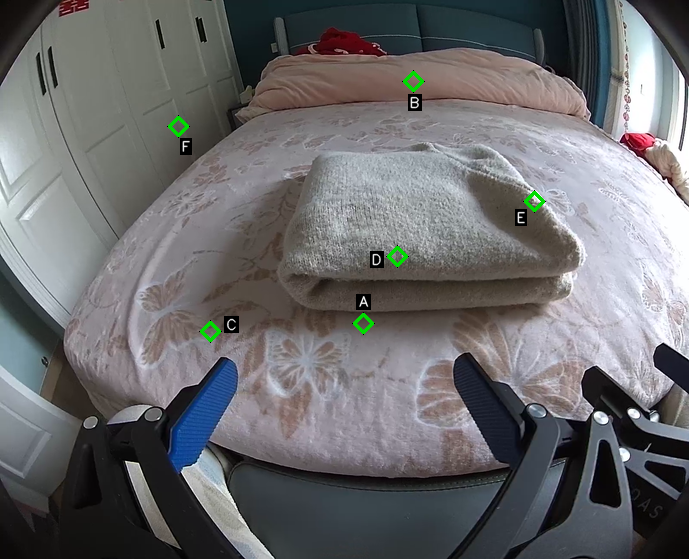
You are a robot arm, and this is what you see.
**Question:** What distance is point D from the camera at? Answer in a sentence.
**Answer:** The estimated depth of point D from the camera is 0.165 m.

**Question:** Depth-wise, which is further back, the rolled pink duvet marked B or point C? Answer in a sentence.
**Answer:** Ranking the rolled pink duvet marked B and point C by depth, the farther comes out as the rolled pink duvet marked B.

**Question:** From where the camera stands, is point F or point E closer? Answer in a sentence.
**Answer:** Measured from the camera, the closer of point F and point E is point E.

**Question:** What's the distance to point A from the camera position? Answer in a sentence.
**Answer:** In this image, the depth of point A is roughly 0.195 m.

